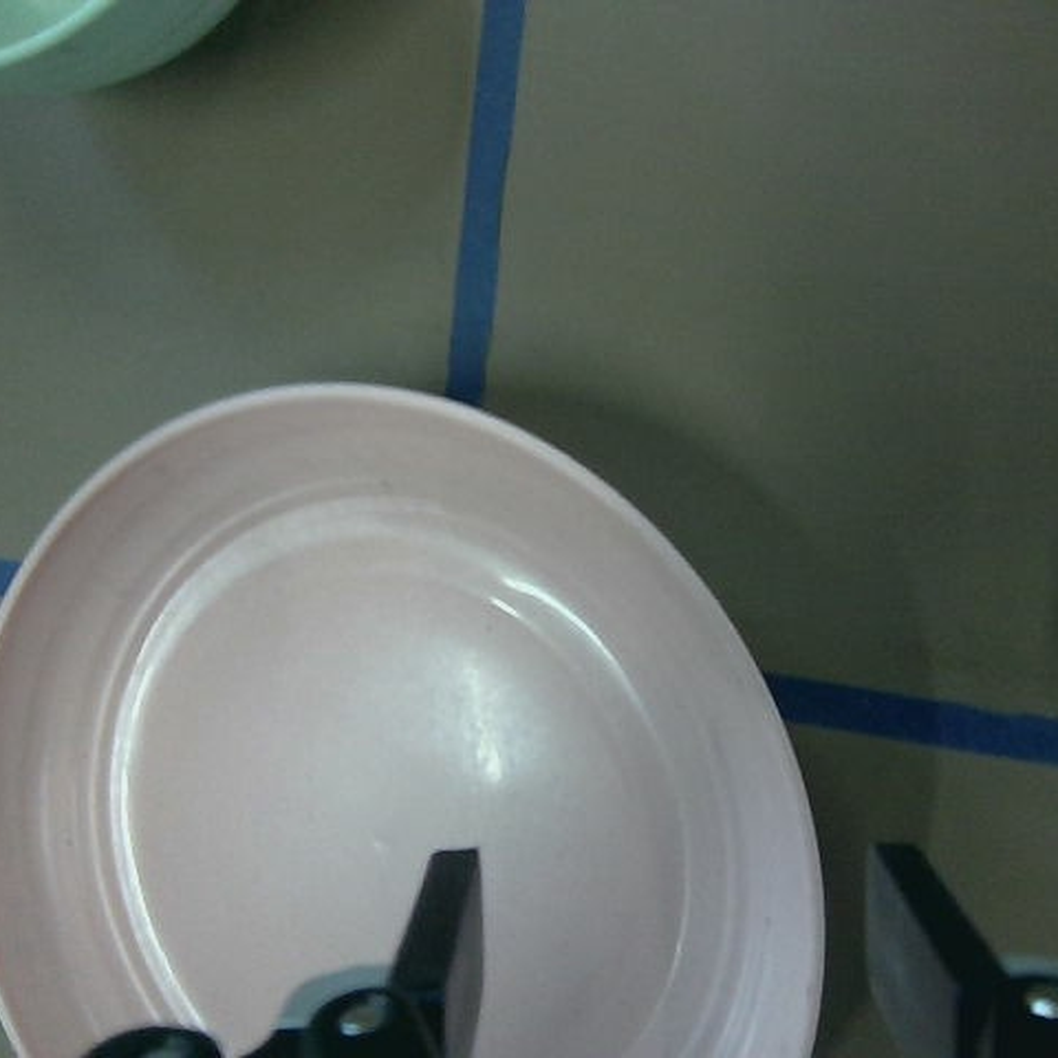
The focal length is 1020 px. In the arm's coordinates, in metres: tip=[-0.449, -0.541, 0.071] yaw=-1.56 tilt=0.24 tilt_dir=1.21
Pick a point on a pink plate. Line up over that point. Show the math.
Pink plate: at (344, 633)
Spot straight below the gripper: (714, 792)
Error right in the image ≈ -0.090 m
Error up in the image ≈ 0.032 m
Image right, in the arm's axes = (cos(yaw), sin(yaw)) = (cos(-1.56), sin(-1.56)) = (0.011, -1.000)
Image up, in the arm's axes = (-sin(yaw), cos(yaw)) = (1.000, 0.011)
Move = error right × image right + error up × image up = -0.090 × (0.011, -1.000) + 0.032 × (1.000, 0.011) = (0.031, 0.090) m
Goal = tip + move = (-0.449, -0.541) + (0.031, 0.090) = (-0.418, -0.451) m
Length of the move = √(0.031² + 0.090²) = 0.095 m
Already lined up (within 0.02 m)? 0.095 ≥ 0.02, so no
